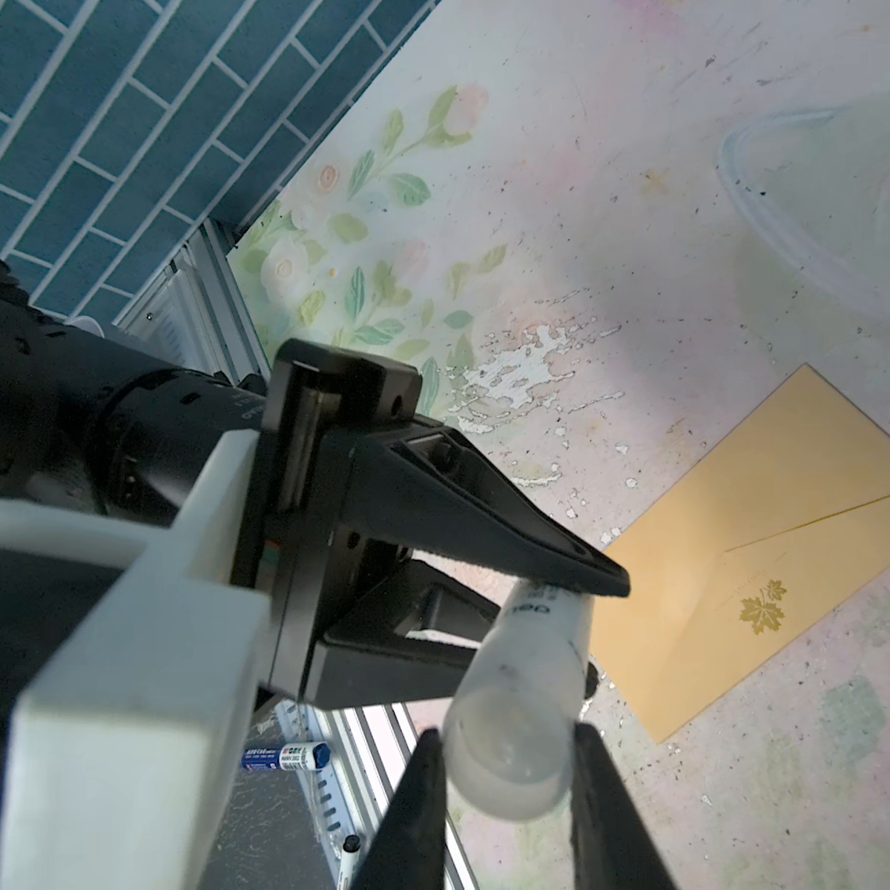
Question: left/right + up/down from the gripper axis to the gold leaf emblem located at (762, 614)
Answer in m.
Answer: right 0.164 / down 0.128

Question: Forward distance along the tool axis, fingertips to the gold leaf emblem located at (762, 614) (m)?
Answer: 0.175

